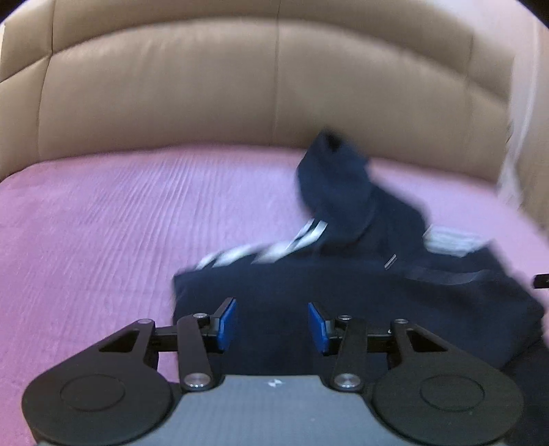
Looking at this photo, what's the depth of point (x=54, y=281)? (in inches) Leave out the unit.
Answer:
8.9
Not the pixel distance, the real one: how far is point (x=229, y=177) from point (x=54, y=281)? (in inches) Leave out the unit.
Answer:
13.5
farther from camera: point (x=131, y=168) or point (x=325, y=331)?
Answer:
point (x=131, y=168)
